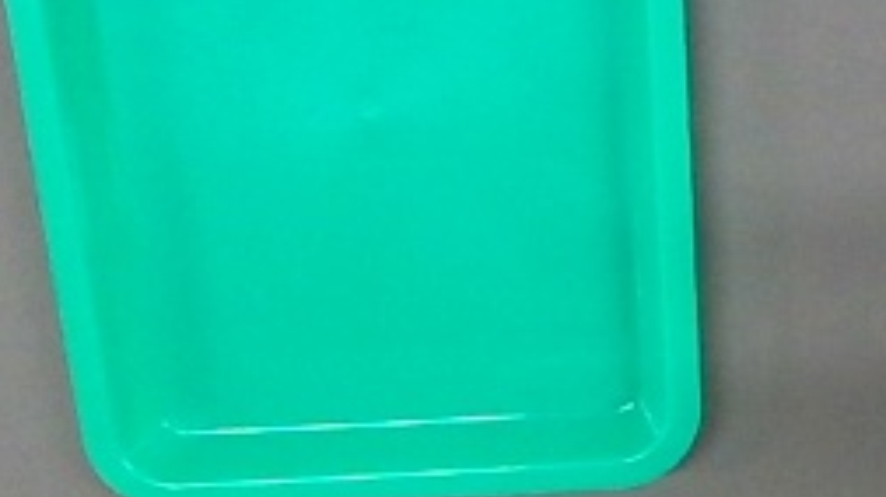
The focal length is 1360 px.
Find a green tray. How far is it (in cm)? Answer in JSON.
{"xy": [344, 78], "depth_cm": 56.4}
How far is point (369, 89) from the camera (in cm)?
56.5
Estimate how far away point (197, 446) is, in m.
0.60
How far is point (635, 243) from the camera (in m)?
0.58
